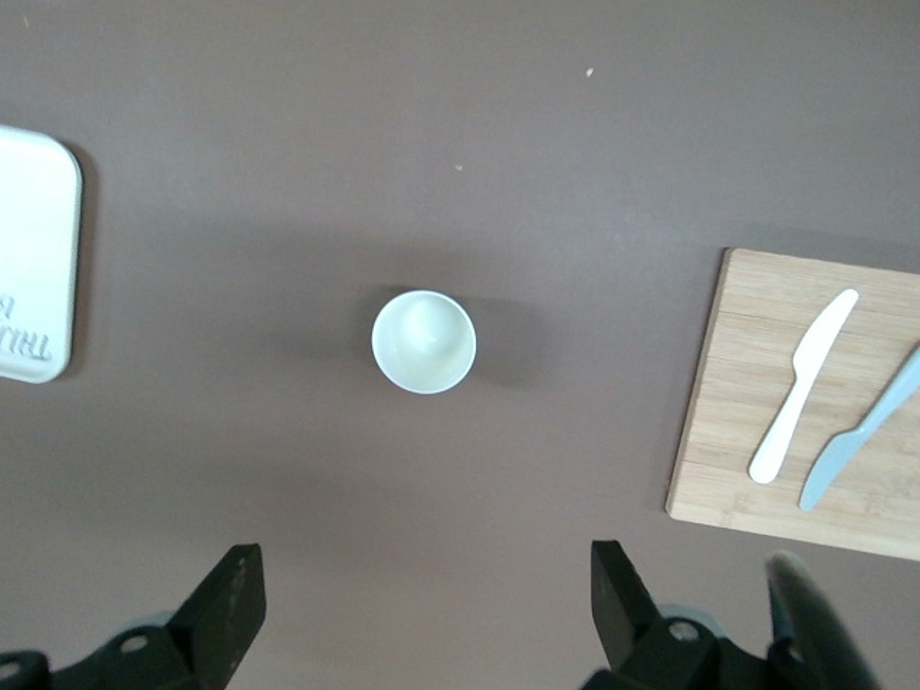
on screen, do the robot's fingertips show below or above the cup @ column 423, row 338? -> below
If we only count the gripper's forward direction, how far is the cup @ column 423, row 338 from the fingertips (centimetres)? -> 32 centimetres
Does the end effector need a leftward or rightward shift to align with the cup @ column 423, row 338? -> left
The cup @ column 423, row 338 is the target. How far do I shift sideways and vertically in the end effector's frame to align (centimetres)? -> left by 2 centimetres, then up by 3 centimetres
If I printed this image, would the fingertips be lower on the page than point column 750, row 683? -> no
